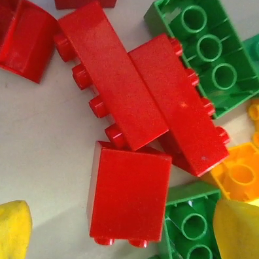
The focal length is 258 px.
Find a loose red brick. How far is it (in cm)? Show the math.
Location: (128, 193)
Opposite edges: (121, 239), (133, 152)
Span in pixels = √((133 − 121)² + (239 − 152)²) = 88 px
Real span ≈ 3.8 cm
Depth = focal length × real span ÷ span in pixels = 258 × 3.8 ÷ 88 = 11.1 cm
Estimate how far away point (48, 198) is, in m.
0.136
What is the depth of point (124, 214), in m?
0.111
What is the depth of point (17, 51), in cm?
11.4
